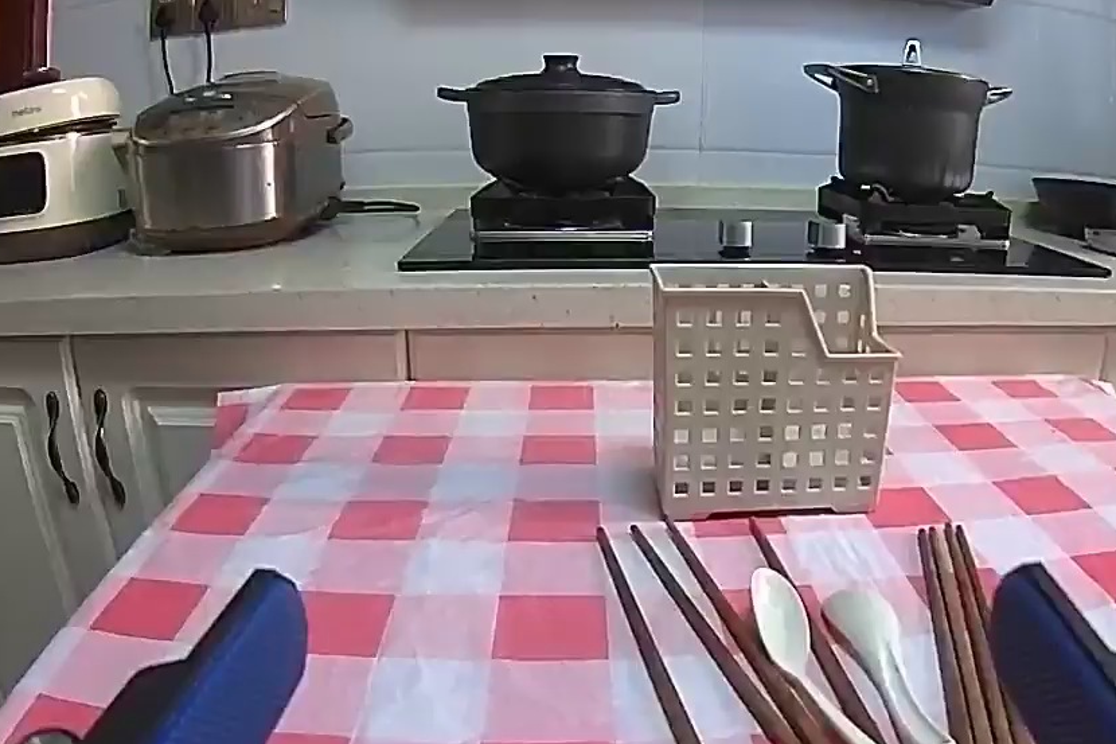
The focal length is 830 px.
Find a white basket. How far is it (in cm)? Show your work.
Position in the image: (775, 373)
Opposite edges: (655, 392), (892, 389)
Size in pixels = sqrt((892 - 655)^2 + (392 - 389)^2) = 237 px
Physical size ≈ 14.6 cm
Distance from the camera = focal length * physical size / size in pixels = 830 * 14.6 / 237 = 51.1 cm
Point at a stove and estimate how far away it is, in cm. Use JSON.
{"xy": [611, 228], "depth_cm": 96.1}
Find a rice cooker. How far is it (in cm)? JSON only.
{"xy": [50, 190], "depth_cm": 86.4}
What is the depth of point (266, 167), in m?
0.91
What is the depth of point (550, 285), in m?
0.73
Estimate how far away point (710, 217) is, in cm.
115.7
